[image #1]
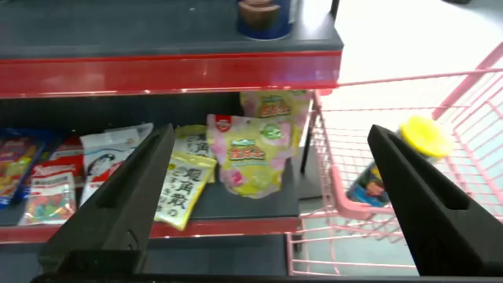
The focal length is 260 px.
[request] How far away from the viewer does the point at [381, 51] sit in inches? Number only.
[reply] 81.9
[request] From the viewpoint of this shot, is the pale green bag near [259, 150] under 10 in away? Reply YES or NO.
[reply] NO.
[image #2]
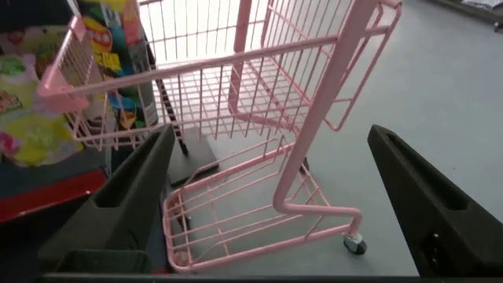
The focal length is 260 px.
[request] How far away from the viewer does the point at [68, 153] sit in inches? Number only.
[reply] 20.9
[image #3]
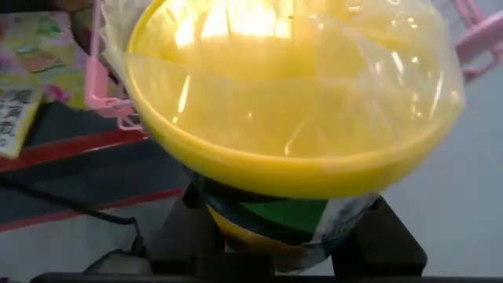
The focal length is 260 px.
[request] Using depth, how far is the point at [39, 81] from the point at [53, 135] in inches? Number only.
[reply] 4.8
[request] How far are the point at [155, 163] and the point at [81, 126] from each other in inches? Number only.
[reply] 15.2
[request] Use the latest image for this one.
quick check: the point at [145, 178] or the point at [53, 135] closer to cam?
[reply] point at [53, 135]
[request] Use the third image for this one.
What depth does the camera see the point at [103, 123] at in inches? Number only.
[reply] 22.0
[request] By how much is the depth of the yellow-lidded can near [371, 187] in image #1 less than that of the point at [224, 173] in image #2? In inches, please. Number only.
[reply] 25.2
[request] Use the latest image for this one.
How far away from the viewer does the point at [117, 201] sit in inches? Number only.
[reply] 36.0
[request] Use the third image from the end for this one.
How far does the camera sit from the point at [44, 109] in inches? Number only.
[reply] 27.5
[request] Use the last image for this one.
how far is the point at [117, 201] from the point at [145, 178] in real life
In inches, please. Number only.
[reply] 4.9
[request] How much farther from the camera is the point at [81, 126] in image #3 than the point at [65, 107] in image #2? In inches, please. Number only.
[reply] 9.6
